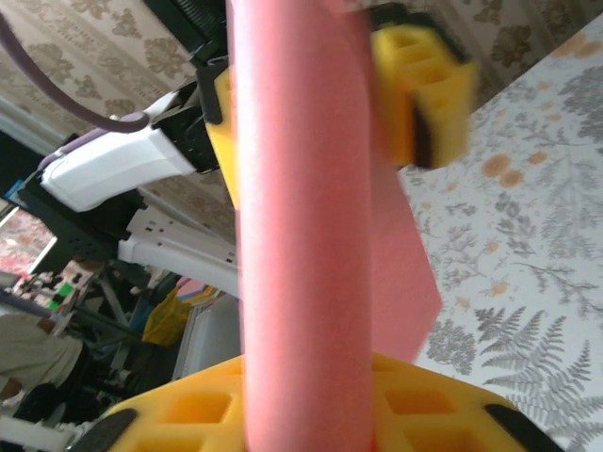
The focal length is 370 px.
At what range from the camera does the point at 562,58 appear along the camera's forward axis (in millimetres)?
537

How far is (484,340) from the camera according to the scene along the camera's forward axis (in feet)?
1.293

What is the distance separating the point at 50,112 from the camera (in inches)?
25.96

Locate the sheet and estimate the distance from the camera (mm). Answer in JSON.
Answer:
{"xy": [301, 235], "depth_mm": 50}

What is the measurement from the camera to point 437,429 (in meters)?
0.058

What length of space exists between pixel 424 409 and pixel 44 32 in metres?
0.763

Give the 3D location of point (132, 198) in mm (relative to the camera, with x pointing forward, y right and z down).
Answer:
(440, -206, -33)

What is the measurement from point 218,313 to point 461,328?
2.178 ft

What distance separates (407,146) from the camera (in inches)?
5.63

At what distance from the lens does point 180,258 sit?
1.426 ft

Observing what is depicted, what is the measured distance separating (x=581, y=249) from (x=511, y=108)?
10.96 inches

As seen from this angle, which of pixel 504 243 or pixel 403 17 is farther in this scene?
pixel 504 243

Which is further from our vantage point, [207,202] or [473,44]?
[207,202]

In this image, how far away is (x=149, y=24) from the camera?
58.5cm

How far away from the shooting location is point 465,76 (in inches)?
4.96

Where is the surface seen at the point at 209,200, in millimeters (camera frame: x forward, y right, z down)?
(806, -207, -56)

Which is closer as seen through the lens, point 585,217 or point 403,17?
point 403,17

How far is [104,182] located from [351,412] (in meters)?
0.365
